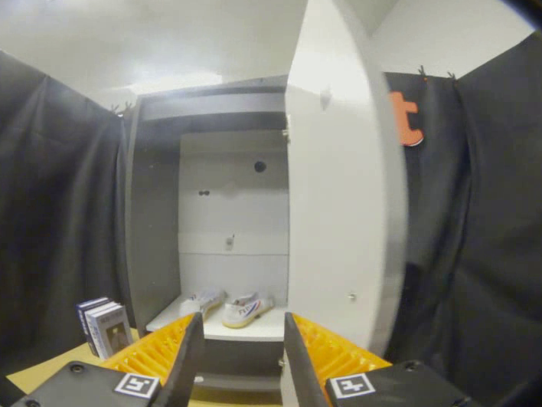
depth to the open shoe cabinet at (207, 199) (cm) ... 78.6
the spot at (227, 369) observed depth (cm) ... 54.5
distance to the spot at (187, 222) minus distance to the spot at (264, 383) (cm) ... 28.8
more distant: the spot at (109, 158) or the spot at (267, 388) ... spot at (109, 158)
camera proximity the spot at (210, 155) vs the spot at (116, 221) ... spot at (210, 155)
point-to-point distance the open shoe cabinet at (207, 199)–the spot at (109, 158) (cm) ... 68.6
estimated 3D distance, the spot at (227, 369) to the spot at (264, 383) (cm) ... 12.1
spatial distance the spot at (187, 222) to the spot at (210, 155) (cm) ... 26.4
